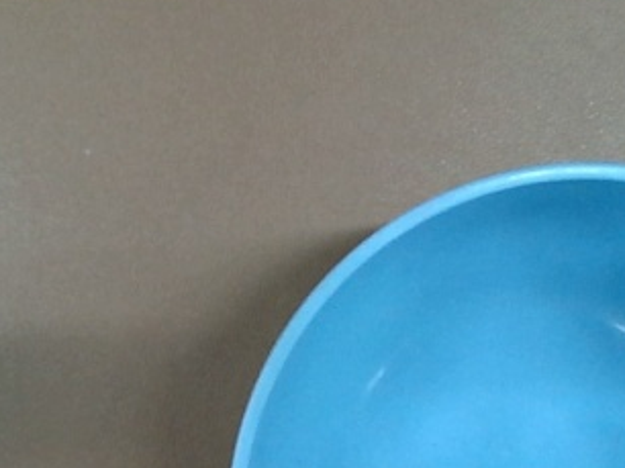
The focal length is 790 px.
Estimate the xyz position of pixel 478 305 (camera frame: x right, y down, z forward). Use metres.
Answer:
(0.040, 0.018, 0.193)

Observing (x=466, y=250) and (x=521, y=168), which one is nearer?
(x=466, y=250)

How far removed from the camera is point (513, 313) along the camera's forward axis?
0.193m

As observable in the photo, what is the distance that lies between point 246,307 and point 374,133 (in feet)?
0.179

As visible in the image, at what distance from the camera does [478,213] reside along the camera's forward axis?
169 mm

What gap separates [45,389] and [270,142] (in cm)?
8.5

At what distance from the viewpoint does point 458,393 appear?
0.194 m

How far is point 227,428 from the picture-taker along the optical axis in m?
0.199

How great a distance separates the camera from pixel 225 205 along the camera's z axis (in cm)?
20.1

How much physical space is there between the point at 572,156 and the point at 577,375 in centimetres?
5.6

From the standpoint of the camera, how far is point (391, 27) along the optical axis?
20.5cm

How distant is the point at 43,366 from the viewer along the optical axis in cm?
19.7

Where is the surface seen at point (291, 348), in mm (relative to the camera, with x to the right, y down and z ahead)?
(-4, 22, 152)

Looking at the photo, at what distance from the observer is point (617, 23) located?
0.679 ft

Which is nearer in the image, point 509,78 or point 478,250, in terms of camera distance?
point 478,250

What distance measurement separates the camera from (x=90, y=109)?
201 mm

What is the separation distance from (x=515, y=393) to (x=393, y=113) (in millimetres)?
77

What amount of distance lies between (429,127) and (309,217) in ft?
0.125

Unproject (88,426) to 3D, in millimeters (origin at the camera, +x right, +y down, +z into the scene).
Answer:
(-57, 49, 197)

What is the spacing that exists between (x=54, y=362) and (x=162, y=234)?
0.043 meters
